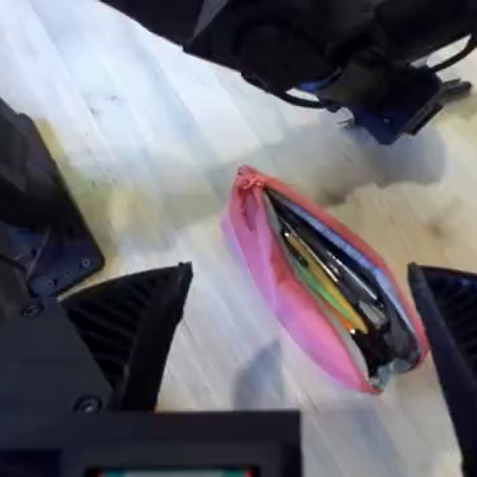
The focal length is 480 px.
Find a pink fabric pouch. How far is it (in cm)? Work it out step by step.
Location: (305, 313)
Edge pixels: (242, 167), (390, 374)
Apparent span = sqrt((390 - 242)^2 + (374 - 167)^2) = 254 px
True span: about 21.7 cm
Distance from the camera = focal length * true span / apparent span = 480 * 21.7 / 254 = 41.0 cm
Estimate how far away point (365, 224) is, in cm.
48.2
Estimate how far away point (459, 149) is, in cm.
49.6
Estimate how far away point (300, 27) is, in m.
0.265
